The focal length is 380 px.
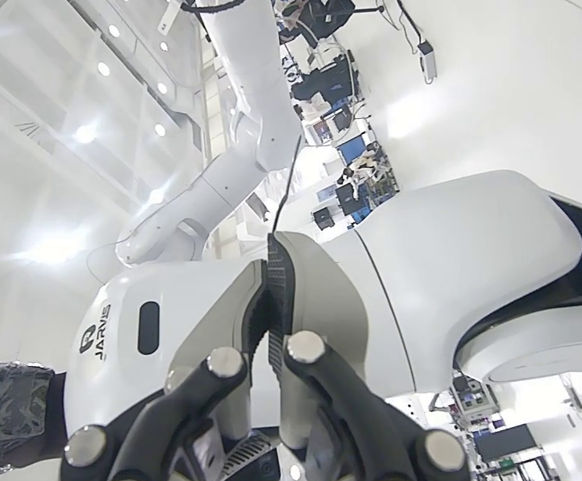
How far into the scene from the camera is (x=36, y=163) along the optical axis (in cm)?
366.4

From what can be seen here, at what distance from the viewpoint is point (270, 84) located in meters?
0.532

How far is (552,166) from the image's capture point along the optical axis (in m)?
1.700

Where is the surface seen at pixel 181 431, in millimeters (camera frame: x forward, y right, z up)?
(69, -20, -37)

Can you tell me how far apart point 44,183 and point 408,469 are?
448.1cm

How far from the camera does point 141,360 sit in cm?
39.8

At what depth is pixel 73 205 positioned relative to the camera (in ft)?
12.877

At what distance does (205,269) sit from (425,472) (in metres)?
0.438

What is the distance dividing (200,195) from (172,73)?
21.438ft

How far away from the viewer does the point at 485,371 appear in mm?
405

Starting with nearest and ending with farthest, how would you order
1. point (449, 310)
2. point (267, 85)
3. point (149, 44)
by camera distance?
point (449, 310) < point (267, 85) < point (149, 44)

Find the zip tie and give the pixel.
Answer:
[286,188]

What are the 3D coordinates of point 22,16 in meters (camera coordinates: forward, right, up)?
(4.013, -3.057, 2.605)

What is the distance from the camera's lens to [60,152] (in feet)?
12.904

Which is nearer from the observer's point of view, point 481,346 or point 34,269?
point 481,346

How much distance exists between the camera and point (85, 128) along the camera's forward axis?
4.429 m

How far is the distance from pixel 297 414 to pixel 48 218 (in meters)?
4.347

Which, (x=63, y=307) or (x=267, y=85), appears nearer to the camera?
(x=267, y=85)
